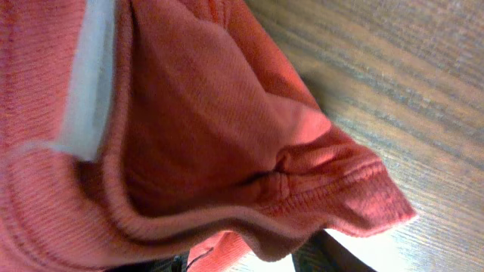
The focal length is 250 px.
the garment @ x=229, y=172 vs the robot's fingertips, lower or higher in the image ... higher
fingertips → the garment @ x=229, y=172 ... 21 millimetres
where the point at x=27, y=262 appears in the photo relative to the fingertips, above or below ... below
